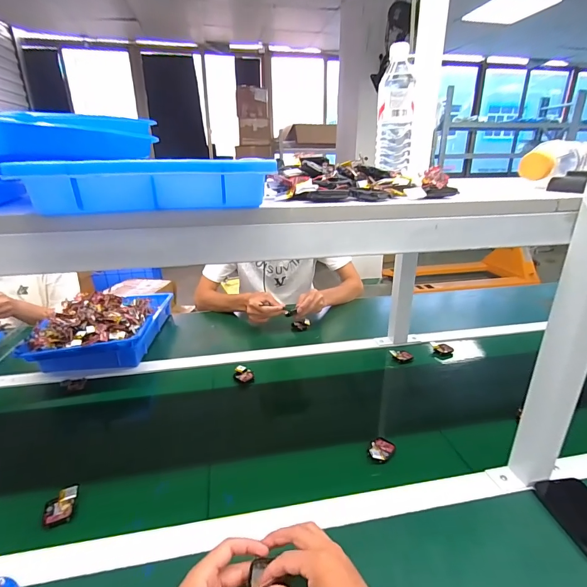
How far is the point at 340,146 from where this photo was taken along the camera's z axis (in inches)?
105.21

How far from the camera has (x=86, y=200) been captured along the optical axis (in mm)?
294

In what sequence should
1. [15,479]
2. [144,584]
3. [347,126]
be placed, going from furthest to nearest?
[347,126] → [15,479] → [144,584]

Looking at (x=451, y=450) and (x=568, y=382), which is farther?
(x=451, y=450)

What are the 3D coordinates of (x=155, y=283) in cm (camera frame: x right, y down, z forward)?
(-100.5, -7.5, 253.6)

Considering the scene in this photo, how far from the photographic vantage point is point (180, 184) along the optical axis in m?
0.31

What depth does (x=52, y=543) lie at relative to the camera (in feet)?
1.52

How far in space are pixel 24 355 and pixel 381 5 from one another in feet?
8.15

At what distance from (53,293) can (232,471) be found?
89.6cm

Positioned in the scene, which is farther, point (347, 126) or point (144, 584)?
point (347, 126)

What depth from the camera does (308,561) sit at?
34.2cm

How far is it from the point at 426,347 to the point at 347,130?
2133 mm

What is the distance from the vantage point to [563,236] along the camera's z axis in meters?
0.42

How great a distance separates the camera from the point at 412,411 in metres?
1.01

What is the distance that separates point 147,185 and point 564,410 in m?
0.58

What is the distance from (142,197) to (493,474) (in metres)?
0.61

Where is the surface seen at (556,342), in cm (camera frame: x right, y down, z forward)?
(34.0, 6.4, 45.2)

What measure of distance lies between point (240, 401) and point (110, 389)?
44.4cm

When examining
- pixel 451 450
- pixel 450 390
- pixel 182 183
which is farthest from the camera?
pixel 450 390

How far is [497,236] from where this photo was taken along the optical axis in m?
0.40

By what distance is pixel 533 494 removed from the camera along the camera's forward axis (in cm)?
49.8

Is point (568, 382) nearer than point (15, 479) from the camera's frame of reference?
Yes

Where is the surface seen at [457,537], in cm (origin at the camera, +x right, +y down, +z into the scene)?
(21.2, 31.5, 45.1)
